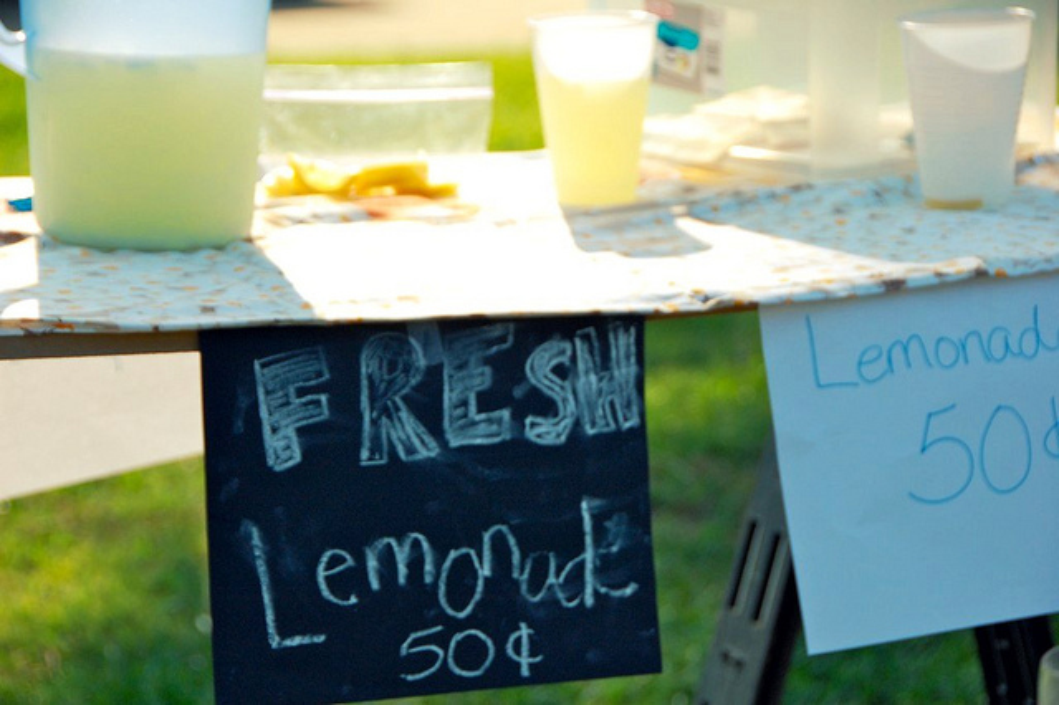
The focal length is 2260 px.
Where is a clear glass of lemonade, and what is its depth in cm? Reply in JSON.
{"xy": [594, 100], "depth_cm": 141.9}
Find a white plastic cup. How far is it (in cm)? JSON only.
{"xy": [967, 101], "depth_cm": 139.4}
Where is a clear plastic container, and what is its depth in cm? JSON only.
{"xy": [376, 110], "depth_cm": 154.7}
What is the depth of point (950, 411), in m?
1.302
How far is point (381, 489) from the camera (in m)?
1.211
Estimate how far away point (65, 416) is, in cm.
150.4
